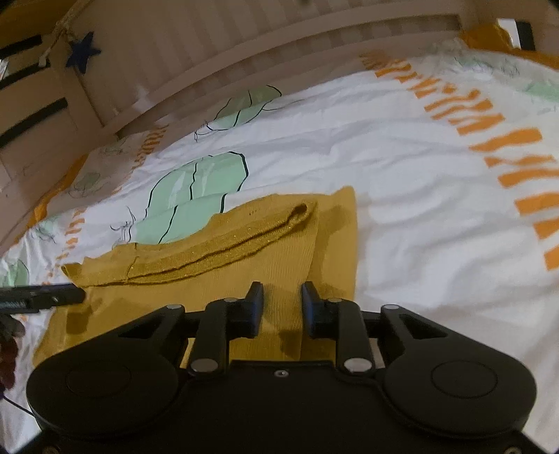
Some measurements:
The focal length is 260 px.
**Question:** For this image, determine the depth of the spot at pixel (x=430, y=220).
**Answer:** approx. 6.3 inches

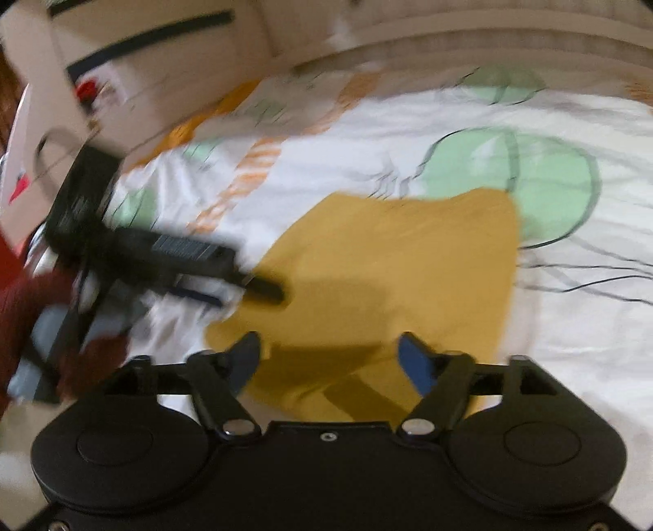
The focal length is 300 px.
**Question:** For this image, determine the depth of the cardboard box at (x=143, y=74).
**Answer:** approx. 27.8 inches

